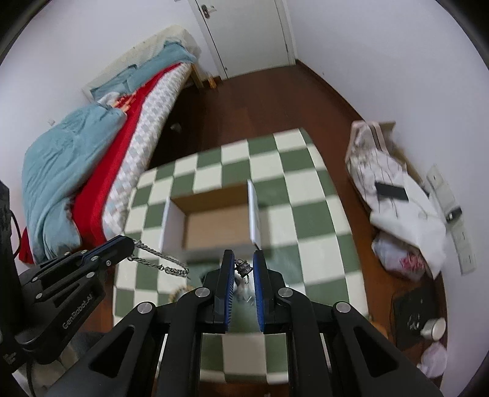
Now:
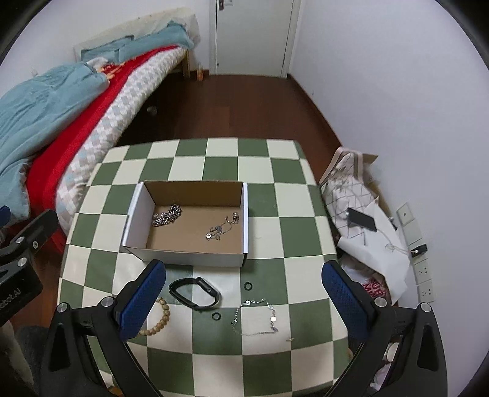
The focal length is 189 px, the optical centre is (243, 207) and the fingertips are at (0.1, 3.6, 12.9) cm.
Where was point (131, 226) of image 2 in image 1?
[165, 235]
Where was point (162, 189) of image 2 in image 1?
[186, 202]
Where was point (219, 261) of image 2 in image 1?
[236, 252]
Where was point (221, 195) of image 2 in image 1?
[232, 197]
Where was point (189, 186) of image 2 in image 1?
[206, 195]
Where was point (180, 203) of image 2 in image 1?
[204, 209]
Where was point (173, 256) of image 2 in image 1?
[202, 253]
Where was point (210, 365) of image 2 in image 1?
[235, 343]
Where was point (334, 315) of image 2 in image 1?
[351, 290]
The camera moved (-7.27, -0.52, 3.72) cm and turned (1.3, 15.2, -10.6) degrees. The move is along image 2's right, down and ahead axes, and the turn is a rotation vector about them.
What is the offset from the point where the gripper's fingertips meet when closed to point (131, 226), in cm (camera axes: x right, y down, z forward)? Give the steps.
Same point in image 1: (165, 235)
Lens distortion: too large to triangulate
Depth by eye ~ 24.4 cm
Right of the camera ~ -16.6 cm
Down from the camera ~ 2.7 cm
From the fingertips = (right, down, depth) - fingertips = (-16.6, 2.7, 24.4) - (0.1, 3.6, 12.9) = (-16.7, -0.9, 11.5) cm
If I closed now, would that point be between the fingertips? no
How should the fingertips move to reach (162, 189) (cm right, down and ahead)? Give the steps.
Same point in image 1: (186, 202)
Lens distortion: too large to triangulate
Depth by eye ~ 30.2 cm
Right of the camera ~ -13.8 cm
Down from the camera ~ -3.1 cm
From the fingertips = (right, down, depth) - fingertips = (-13.8, -3.1, 30.2) - (0.1, 3.6, 12.9) = (-13.9, -6.7, 17.3) cm
If I closed now, would that point be between the fingertips? no
